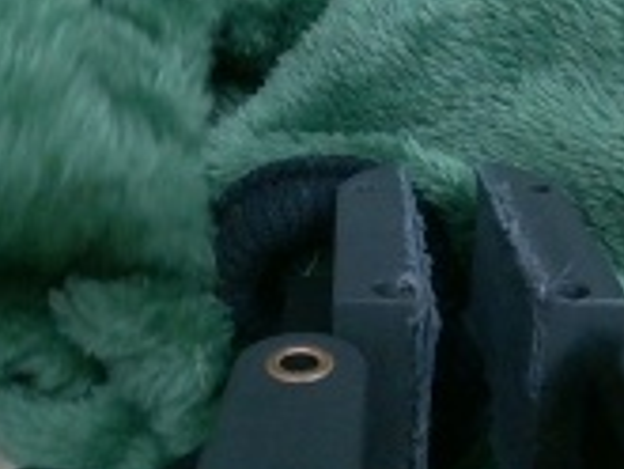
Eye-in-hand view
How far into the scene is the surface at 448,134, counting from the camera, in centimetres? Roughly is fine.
10 centimetres.
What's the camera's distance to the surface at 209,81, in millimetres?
119 millimetres.
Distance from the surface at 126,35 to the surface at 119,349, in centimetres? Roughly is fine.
4 centimetres.
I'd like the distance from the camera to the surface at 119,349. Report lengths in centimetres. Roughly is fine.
10 centimetres.
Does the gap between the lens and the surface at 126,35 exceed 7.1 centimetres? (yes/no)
Yes.
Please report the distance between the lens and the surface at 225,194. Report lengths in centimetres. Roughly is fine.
10 centimetres.
